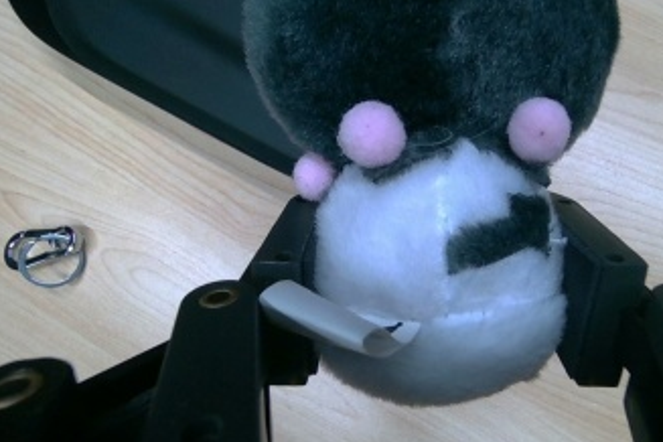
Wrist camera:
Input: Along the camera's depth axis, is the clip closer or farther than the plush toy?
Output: farther
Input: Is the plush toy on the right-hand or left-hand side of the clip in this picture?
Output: right
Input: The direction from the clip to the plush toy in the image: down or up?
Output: up
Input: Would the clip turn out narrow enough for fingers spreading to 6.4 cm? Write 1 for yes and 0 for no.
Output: 1
